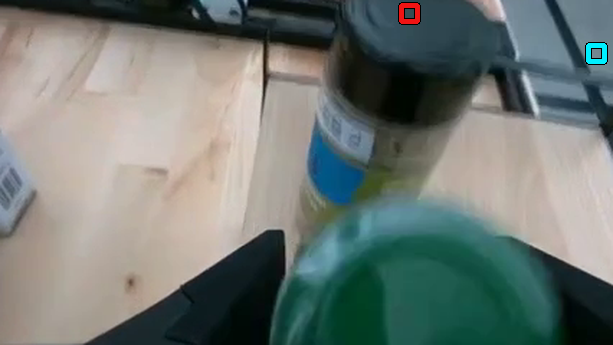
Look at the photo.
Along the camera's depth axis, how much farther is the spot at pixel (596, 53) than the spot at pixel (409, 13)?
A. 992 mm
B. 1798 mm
B
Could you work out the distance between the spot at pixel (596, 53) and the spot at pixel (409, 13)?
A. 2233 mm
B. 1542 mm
A
